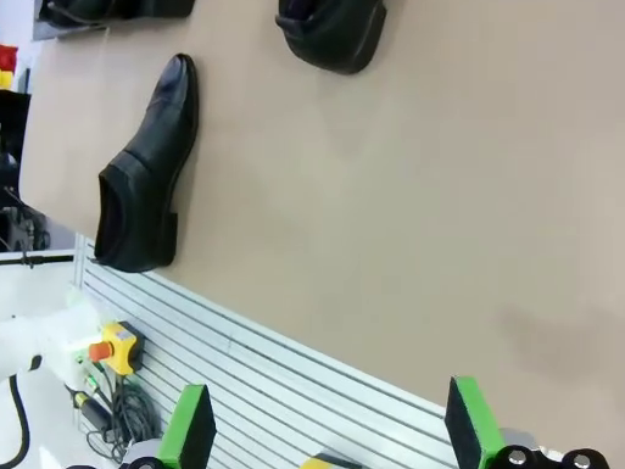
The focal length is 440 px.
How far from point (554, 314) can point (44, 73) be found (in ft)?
3.213

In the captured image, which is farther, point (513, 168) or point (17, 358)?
point (17, 358)

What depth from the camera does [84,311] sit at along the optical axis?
87.8cm

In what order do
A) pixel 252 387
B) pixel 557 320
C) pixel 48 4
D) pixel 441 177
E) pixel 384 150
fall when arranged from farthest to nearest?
pixel 252 387 > pixel 48 4 > pixel 384 150 > pixel 441 177 > pixel 557 320

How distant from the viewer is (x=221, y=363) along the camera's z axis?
0.697 m

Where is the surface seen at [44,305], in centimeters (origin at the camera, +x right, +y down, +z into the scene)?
(-75.1, 18.6, 107.2)

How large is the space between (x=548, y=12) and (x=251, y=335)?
574 millimetres

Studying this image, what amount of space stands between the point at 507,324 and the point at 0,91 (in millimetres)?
1996

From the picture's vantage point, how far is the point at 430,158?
372mm

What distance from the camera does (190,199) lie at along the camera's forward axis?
0.528m

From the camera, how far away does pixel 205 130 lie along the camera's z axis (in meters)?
0.513

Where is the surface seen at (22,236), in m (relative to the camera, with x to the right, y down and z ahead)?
(-2.035, -0.015, 2.653)

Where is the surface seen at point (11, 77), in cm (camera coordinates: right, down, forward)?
(-123.7, -66.8, 145.1)

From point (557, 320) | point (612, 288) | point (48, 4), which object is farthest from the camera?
point (48, 4)

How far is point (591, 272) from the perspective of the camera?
30.1cm

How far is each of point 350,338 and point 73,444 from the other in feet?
3.466

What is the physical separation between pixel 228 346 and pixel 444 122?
49.3 cm

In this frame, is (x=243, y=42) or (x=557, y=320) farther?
(x=243, y=42)

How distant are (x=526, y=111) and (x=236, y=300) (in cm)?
35.7

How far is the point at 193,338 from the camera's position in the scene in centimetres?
73.2

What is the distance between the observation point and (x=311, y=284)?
0.440 metres

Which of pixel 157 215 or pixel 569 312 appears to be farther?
pixel 157 215

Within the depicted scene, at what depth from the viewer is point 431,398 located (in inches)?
14.71
